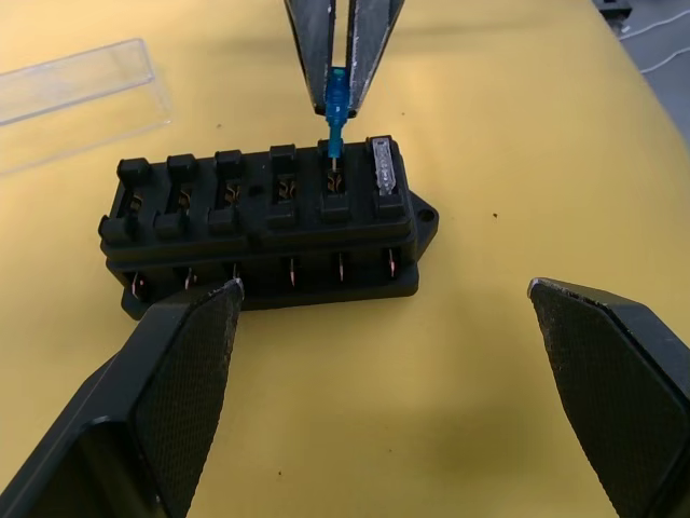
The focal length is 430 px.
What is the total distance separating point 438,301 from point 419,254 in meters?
0.017

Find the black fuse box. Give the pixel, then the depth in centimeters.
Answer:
(264,231), 12.5 centimeters

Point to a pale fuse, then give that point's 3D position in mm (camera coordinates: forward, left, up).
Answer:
(383,174), at (128, -12, 25)

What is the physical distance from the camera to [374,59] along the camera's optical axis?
10.2cm

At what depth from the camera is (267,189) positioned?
134mm

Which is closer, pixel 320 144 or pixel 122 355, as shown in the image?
pixel 122 355

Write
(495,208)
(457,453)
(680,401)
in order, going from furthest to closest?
1. (495,208)
2. (457,453)
3. (680,401)

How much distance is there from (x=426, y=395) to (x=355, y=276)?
4.1 cm

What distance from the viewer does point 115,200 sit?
0.137 m

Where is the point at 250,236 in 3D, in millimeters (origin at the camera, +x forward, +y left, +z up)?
(126, 28, 6)

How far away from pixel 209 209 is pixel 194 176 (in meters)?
0.019

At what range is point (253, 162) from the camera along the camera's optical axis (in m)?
0.142

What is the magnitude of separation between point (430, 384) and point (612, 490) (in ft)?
0.183

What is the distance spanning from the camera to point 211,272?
0.429 ft

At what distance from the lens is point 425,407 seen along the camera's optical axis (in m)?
0.119

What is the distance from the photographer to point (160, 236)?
123 mm

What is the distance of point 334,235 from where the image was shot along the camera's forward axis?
0.124 meters

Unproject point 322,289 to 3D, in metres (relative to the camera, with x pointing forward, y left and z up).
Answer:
(0.133, 0.007, -0.010)

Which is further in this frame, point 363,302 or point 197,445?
point 363,302
